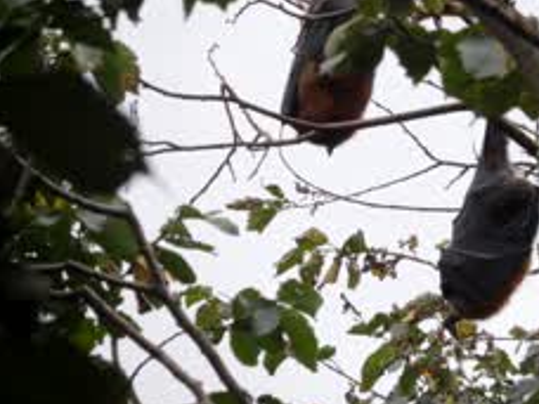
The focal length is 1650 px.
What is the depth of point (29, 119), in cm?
74.7
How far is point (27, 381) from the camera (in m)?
0.725
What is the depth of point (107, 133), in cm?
75.1
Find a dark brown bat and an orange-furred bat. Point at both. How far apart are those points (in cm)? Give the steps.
Dark brown bat: at (490, 235), depth ≈ 205.4 cm
Orange-furred bat: at (310, 57), depth ≈ 212.1 cm
Difference in the image plane ≈ 32.3 cm
Depth difference = 212.1 - 205.4 = 6.7 cm
Distance = sqrt(difference in the image plane^2 + depth difference^2) = sqrt(32.3^2 + 6.7^2) = 33.0 cm
